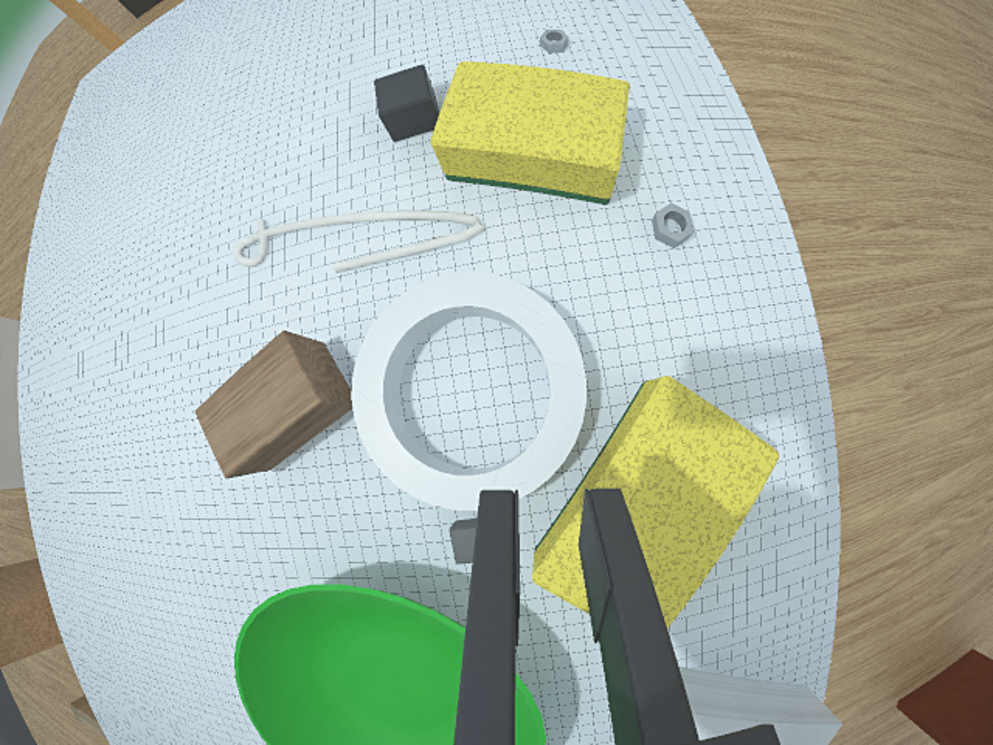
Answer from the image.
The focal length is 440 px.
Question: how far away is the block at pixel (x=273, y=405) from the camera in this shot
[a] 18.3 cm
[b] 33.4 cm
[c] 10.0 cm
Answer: a

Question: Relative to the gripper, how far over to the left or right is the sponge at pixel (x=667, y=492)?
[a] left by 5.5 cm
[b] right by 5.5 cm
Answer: b

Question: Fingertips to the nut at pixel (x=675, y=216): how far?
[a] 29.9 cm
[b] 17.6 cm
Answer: b

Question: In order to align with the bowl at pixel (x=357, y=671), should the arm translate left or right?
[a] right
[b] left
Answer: b

